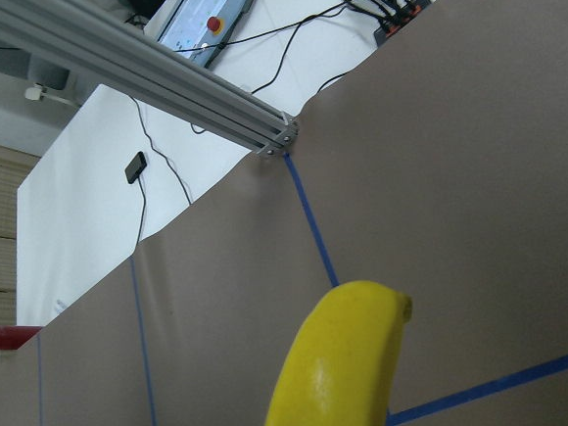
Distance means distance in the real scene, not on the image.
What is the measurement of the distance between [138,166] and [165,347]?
486 millimetres

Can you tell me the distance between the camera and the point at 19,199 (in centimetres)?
149.3

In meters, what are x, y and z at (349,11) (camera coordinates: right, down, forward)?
(0.107, -0.331, 0.743)

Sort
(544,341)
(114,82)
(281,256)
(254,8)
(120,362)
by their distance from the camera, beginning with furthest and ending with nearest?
(254,8), (120,362), (281,256), (114,82), (544,341)

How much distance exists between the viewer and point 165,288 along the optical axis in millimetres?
732

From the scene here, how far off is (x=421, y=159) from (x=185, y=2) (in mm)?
756

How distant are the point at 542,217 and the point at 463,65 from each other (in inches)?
7.27

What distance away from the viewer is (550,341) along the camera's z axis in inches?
15.23

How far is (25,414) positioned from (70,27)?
0.894 meters

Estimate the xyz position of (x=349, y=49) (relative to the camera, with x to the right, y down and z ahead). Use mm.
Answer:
(104, -262, 726)

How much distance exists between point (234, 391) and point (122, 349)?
0.907 feet

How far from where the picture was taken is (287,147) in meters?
0.622

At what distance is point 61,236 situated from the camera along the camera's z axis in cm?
124.2

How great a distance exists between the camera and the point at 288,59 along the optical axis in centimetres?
81.0

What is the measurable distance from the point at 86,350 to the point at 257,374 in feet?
1.435

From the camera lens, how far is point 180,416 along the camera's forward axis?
65.1cm

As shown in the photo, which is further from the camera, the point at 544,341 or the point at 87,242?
the point at 87,242

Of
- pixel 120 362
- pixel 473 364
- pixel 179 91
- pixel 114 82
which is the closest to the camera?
pixel 473 364

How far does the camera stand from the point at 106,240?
1087mm

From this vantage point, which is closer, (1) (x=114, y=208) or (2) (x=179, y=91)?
(2) (x=179, y=91)

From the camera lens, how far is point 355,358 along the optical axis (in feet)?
0.492

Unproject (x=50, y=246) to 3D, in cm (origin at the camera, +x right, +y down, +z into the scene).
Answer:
(-66.6, 9.5, 127.6)

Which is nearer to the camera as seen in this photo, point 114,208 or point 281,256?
point 281,256
